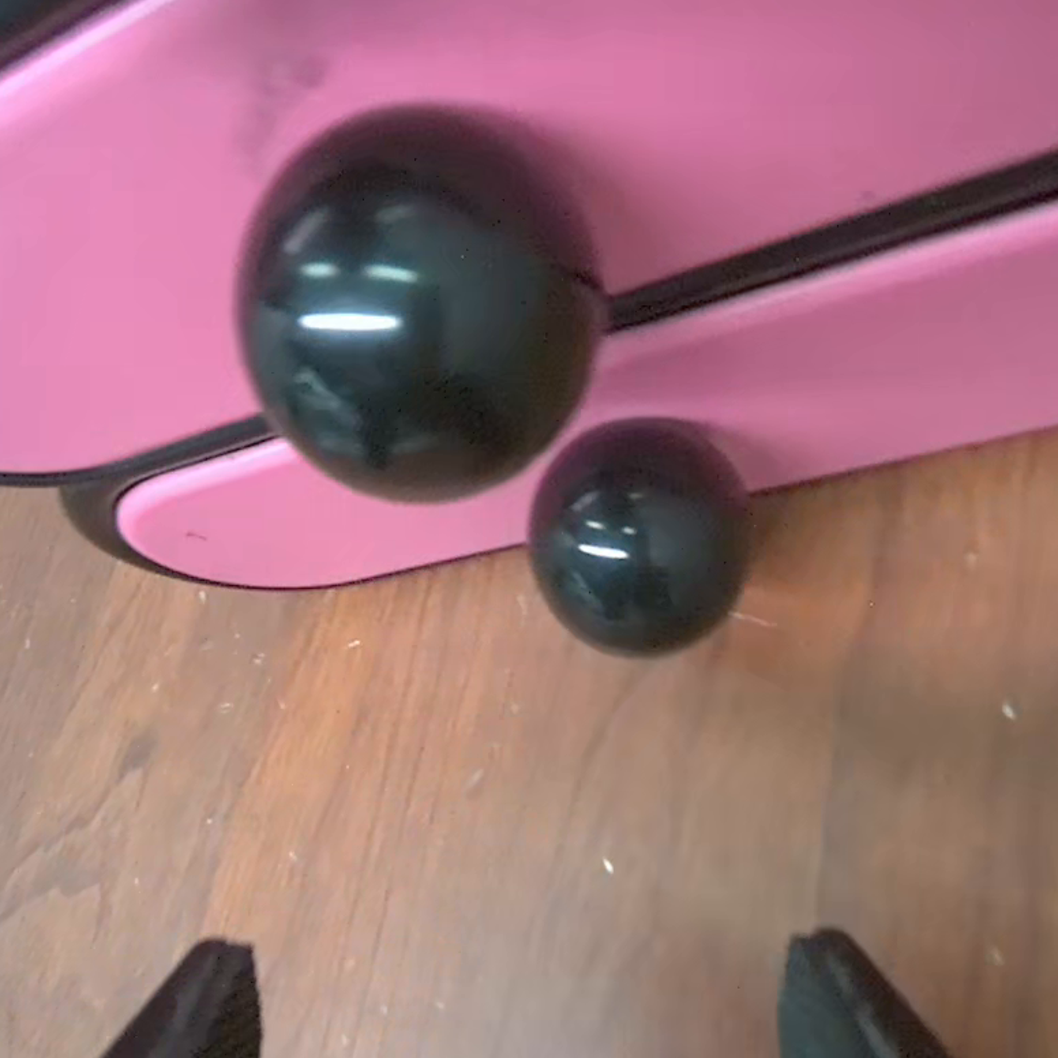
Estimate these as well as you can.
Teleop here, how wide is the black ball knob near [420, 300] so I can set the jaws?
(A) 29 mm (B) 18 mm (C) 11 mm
A
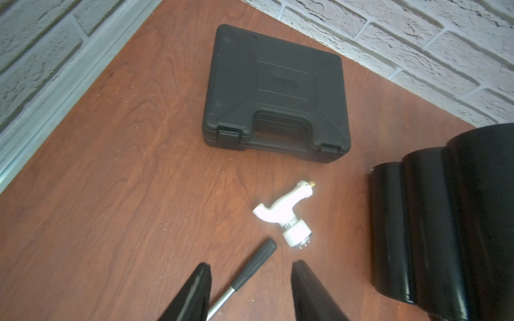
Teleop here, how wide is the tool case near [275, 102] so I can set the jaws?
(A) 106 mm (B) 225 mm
B
